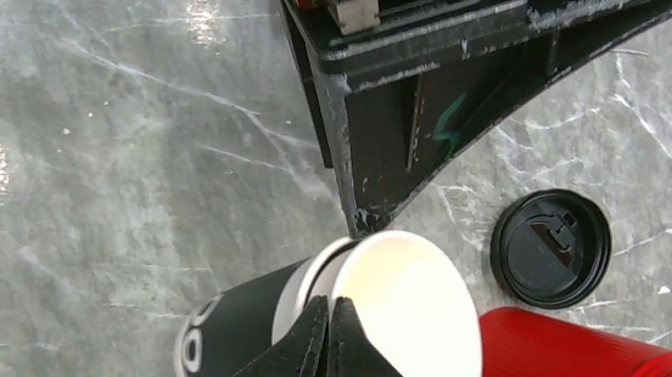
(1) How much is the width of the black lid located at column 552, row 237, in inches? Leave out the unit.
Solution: 3.7
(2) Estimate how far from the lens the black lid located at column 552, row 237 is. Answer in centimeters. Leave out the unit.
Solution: 37.4
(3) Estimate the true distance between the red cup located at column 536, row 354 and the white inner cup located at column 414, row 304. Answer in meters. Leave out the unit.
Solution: 0.148
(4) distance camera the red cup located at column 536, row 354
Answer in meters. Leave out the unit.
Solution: 0.313
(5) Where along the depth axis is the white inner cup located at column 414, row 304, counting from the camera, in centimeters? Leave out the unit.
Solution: 20.7
